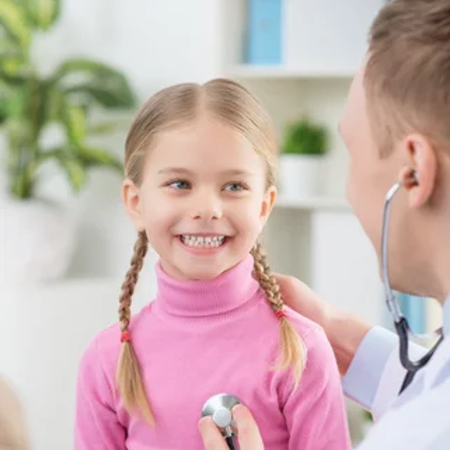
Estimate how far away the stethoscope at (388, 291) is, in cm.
113.6
